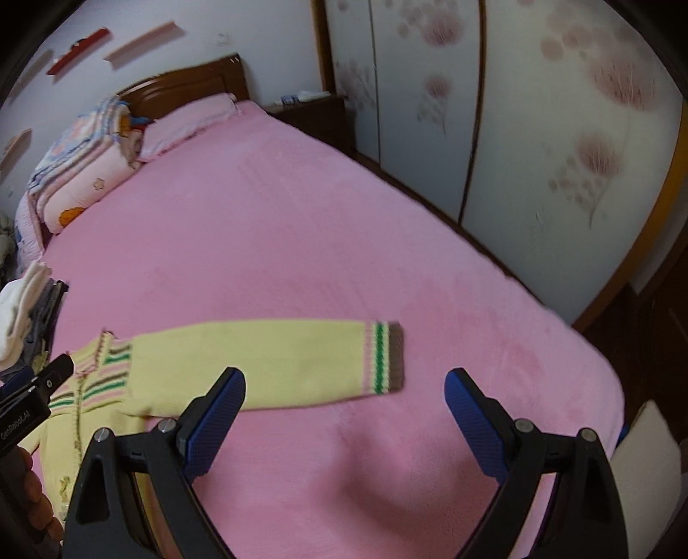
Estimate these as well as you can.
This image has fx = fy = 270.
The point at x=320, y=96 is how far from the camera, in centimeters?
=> 126.7 centimeters.
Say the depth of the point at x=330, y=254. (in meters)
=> 0.326 meters.
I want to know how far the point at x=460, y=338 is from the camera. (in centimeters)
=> 23.5 centimeters.
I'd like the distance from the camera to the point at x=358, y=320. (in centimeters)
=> 25.4 centimeters.
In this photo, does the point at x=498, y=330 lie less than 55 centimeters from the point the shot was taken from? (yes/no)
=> Yes.
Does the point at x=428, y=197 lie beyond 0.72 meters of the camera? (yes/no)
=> Yes.
